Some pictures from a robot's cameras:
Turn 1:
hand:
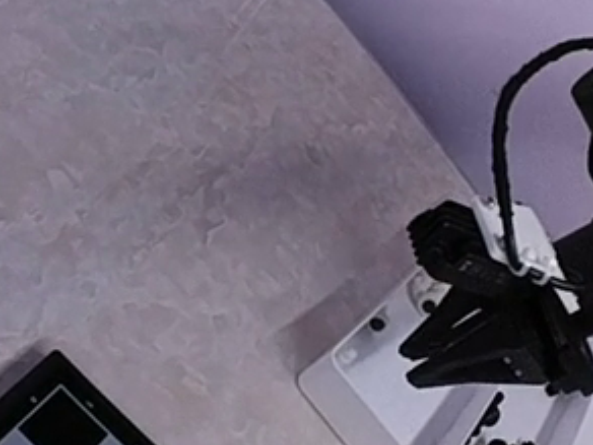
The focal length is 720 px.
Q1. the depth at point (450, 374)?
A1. ~0.388 meters

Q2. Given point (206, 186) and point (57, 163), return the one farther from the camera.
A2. point (206, 186)

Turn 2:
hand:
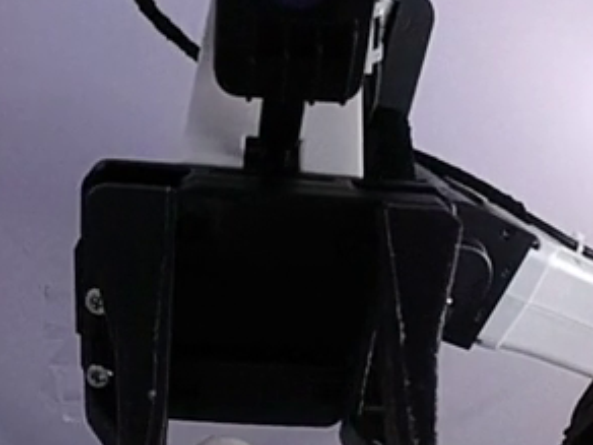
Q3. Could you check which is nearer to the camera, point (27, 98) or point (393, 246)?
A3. point (393, 246)

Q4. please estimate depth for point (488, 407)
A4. ~0.662 meters

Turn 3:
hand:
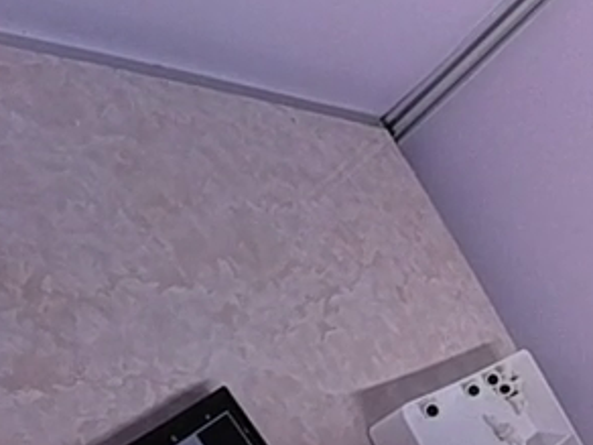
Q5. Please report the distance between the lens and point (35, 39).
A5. ~0.566 meters

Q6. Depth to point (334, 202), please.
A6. ~0.707 meters

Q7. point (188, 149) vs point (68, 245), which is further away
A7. point (188, 149)

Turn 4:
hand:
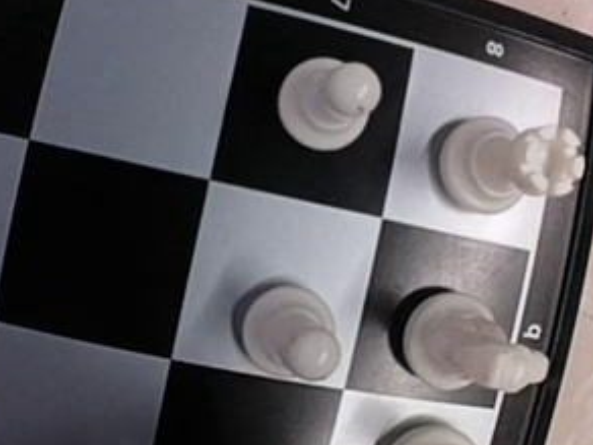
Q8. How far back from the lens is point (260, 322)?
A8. ~0.121 meters

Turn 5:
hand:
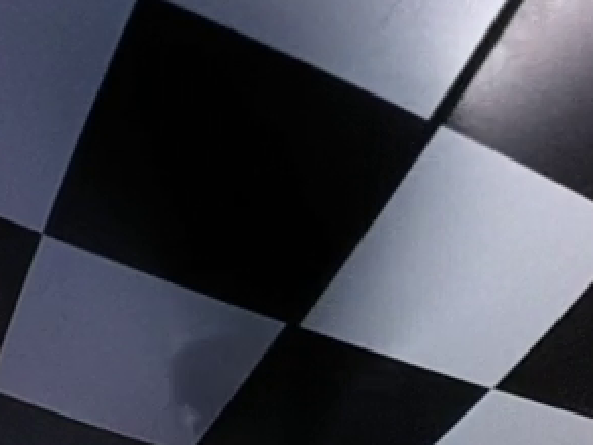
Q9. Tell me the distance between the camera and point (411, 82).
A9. ~0.070 meters

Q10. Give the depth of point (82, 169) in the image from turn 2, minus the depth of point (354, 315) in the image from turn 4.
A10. 0.434 meters

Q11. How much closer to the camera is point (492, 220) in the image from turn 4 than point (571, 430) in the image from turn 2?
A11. 0.317 meters

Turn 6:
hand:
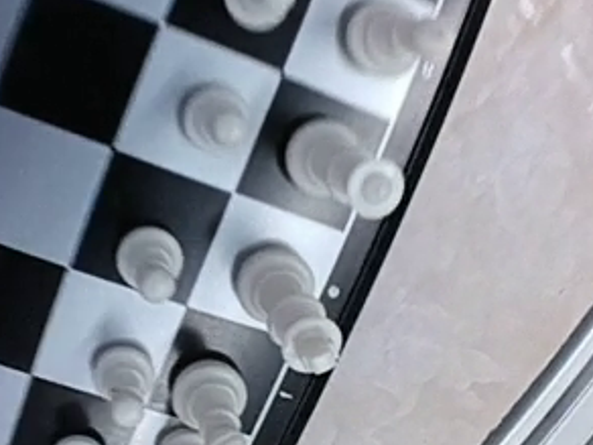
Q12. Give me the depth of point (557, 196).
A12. ~0.225 meters

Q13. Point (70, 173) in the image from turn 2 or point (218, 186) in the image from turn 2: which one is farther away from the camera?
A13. point (70, 173) in the image from turn 2

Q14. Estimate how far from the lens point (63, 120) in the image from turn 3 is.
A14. ~0.507 meters

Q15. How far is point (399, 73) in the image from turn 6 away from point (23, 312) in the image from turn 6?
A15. ~0.111 meters

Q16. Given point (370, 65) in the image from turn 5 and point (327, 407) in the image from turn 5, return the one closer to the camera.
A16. point (370, 65) in the image from turn 5

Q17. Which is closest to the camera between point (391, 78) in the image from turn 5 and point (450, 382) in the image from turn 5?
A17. point (391, 78) in the image from turn 5

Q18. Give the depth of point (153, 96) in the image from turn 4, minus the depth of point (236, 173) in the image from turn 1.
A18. -0.378 meters

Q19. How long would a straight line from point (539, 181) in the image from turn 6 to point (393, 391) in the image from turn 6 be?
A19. ~0.081 meters

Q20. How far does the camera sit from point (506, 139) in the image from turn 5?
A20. ~0.075 meters

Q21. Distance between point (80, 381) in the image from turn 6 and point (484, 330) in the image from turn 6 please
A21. ~0.129 meters

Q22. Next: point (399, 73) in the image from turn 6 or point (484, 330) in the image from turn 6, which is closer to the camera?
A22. point (399, 73) in the image from turn 6

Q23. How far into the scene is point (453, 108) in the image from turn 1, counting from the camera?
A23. ~0.751 meters

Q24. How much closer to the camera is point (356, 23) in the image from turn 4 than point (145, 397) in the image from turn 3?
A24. 0.286 meters

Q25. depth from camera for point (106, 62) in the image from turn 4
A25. ~0.117 meters

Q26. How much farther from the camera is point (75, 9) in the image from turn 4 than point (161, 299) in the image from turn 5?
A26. 0.030 meters

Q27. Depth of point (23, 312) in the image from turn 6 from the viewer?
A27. ~0.169 meters

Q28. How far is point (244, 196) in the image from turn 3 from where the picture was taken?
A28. ~0.607 meters

